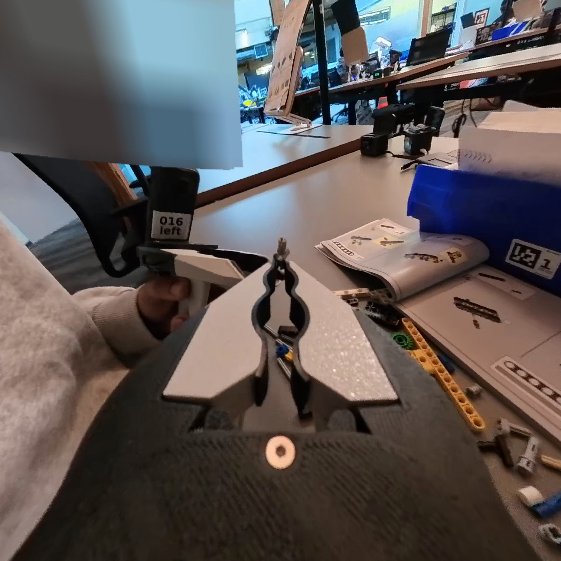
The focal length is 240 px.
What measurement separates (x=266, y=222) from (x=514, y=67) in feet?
5.78

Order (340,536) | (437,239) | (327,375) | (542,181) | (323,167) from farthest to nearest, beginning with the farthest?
(323,167), (437,239), (542,181), (327,375), (340,536)

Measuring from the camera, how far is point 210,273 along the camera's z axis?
165mm

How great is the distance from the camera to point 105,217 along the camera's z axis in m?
1.04

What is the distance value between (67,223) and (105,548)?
203.30 inches

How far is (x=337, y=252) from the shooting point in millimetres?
355

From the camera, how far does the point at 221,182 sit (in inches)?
28.91

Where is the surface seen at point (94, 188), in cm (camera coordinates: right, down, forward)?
(-79.0, -39.1, 105.0)

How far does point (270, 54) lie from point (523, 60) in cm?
512.0

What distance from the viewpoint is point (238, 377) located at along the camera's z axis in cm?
6.9

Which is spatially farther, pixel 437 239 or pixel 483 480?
pixel 437 239

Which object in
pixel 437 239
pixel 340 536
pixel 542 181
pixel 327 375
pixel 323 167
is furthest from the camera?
pixel 323 167

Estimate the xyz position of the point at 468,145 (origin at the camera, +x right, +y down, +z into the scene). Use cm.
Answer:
(19.1, -13.7, 24.8)

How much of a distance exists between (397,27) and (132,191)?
258.39 inches

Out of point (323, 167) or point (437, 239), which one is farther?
point (323, 167)

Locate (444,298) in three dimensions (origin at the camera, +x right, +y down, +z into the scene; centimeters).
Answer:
(16.9, 1.9, 24.9)

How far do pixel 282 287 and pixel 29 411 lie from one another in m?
0.26

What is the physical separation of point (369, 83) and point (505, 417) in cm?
269.8

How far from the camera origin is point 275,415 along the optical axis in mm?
206

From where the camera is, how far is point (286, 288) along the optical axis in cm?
13.1

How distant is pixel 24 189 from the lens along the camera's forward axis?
10.963 feet

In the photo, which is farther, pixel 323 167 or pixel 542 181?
pixel 323 167

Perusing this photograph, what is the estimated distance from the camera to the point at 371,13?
5035 mm
